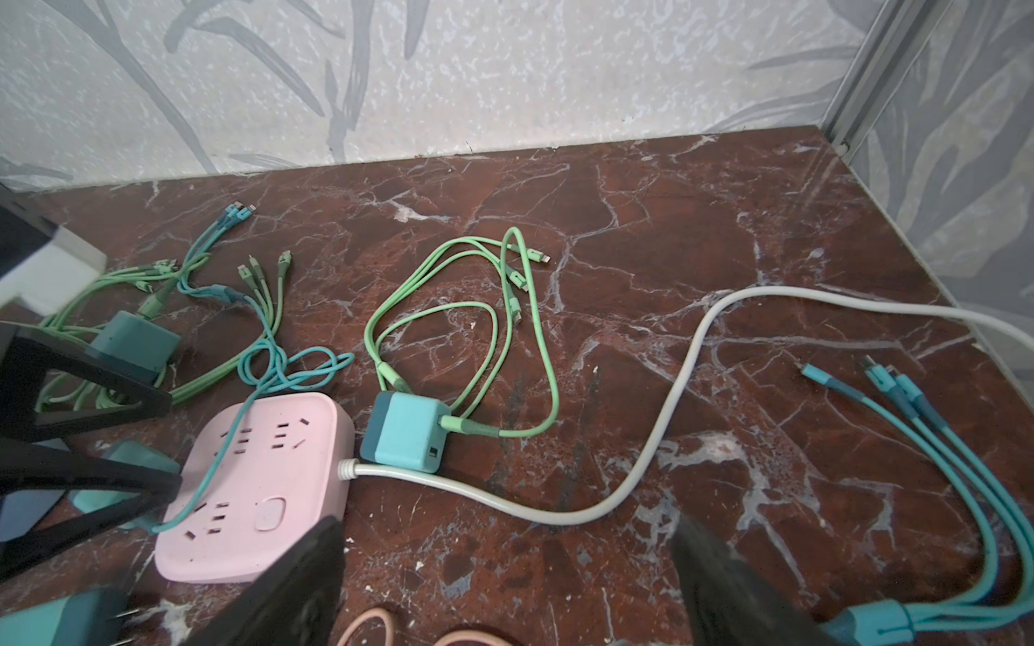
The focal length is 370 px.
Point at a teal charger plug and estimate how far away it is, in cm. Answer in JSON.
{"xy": [404, 440], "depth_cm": 22.0}
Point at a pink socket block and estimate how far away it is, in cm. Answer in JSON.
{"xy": [274, 487], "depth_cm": 21.4}
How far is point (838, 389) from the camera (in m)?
0.23
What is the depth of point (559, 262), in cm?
32.5
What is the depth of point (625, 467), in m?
0.22
